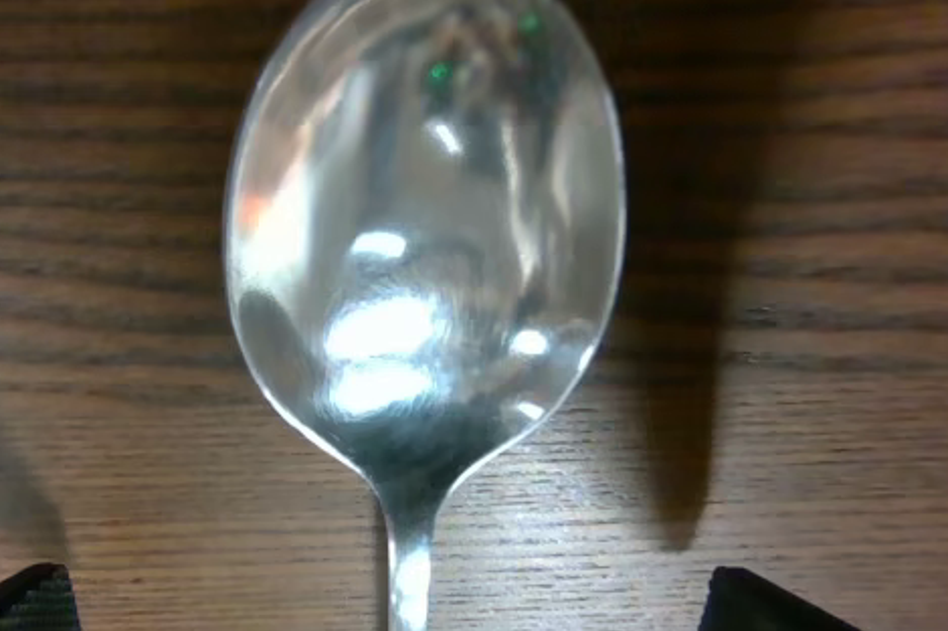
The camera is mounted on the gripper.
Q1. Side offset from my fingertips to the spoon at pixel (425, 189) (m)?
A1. right 0.005

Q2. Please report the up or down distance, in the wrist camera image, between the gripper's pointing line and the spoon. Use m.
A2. up 0.058

